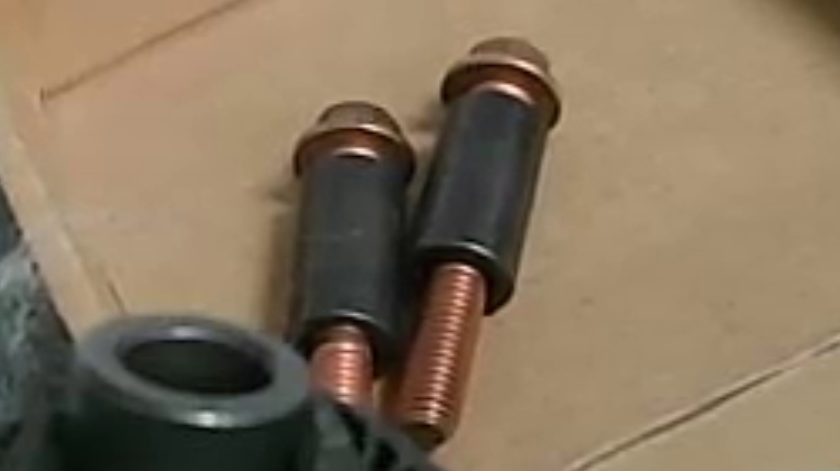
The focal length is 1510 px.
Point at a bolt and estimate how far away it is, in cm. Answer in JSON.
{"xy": [498, 89], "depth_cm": 25.6}
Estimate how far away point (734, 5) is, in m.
0.274
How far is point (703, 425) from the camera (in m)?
0.183
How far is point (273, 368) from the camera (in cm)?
12.5
